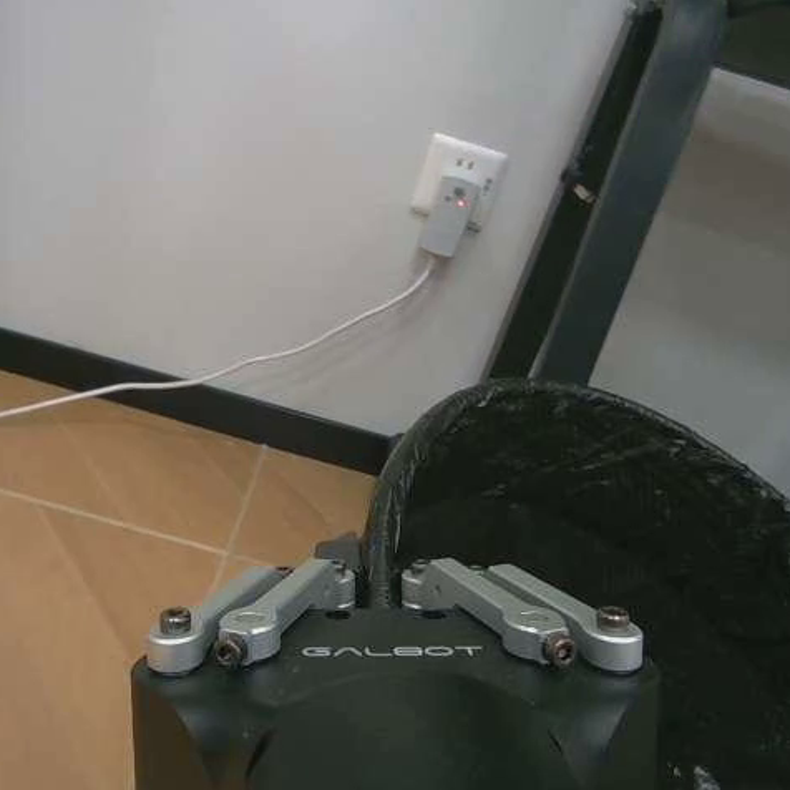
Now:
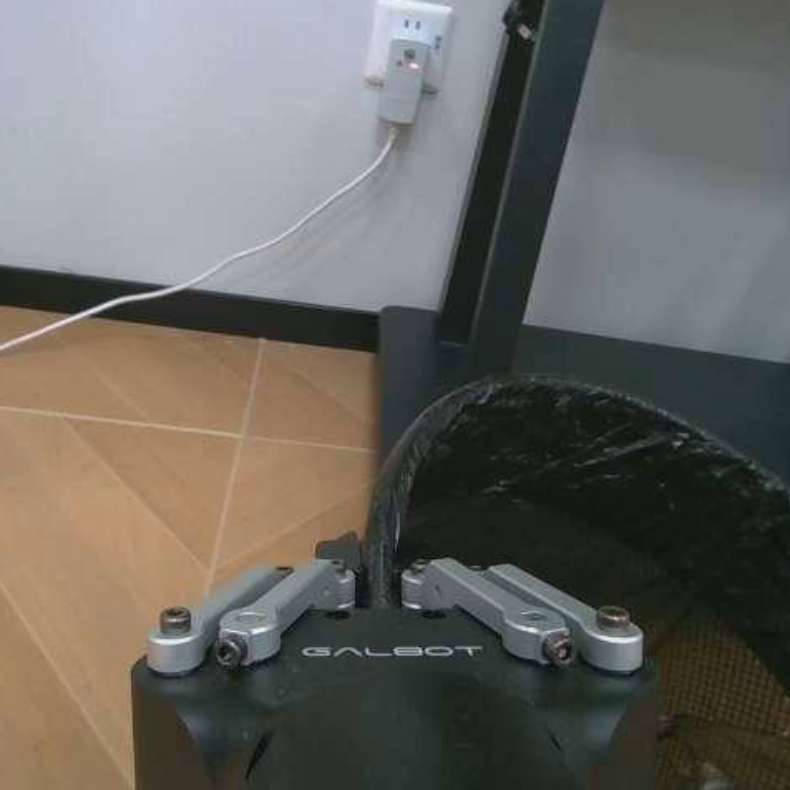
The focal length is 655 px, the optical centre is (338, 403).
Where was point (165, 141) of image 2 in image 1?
[201, 237]
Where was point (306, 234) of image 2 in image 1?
[327, 348]
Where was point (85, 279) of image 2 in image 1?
[96, 358]
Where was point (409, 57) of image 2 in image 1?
[457, 194]
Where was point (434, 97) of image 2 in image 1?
[477, 235]
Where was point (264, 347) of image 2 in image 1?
[265, 456]
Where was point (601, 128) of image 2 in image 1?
[641, 290]
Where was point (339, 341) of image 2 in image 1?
[344, 460]
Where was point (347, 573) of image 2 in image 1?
on the gripper
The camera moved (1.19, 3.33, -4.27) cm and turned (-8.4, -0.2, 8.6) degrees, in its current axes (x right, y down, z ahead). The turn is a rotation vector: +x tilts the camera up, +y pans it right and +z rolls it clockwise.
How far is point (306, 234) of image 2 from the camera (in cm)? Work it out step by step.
Match in image 1: (327, 348)
Lens distortion: small
With the camera's turn undone = (327, 348) rotated by (8.4, 0.2, -8.6) degrees = (313, 252)
Disparity in y = 252 - 234 = 18 px
Pixels from centre = 252 - 403 = -151 px
Depth = (focal length * move down - pixels from centre * move ahead) / disparity = (655 * 3.33 - (-151) * (-4.27)) / 18 = (2181.15 - 644.77) / 18 = 1536.38 / 18 = 85.4 cm
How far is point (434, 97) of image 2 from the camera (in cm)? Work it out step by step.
Match in image 1: (477, 235)
Lens distortion: small
With the camera's turn undone = (477, 235) rotated by (8.4, 0.2, -8.6) degrees = (451, 107)
Disparity in x = 451 - 434 = 17 px
Pixels from centre = 451 - 338 = 113 px
Depth = (focal length * move right - pixels from centre * move ahead) / disparity = (655 * 1.19 - 113 * (-4.27)) / 17 = (779.45 - (-482.51)) / 17 = 1261.96 / 17 = 74.2 cm
